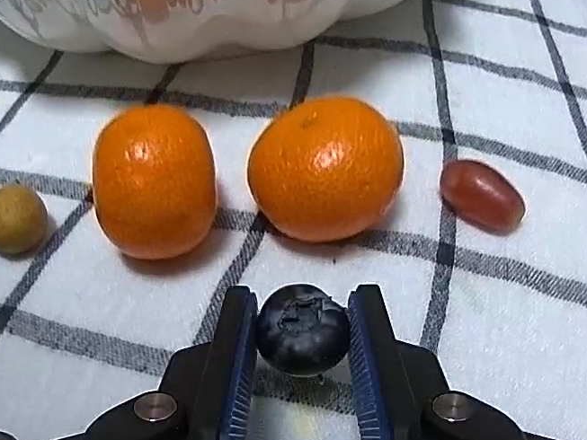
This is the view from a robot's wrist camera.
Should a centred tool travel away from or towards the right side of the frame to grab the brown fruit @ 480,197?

towards

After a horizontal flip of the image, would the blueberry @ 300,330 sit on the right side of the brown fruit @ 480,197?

yes

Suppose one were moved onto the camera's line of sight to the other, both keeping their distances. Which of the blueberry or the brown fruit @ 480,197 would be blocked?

the brown fruit

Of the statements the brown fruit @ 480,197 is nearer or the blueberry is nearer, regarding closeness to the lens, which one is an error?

the brown fruit is nearer

